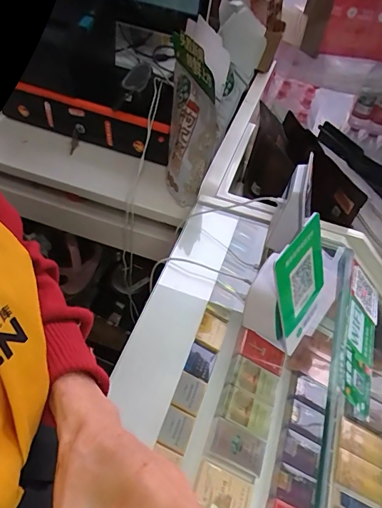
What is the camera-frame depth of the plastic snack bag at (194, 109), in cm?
73.1
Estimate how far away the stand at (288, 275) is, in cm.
52.5
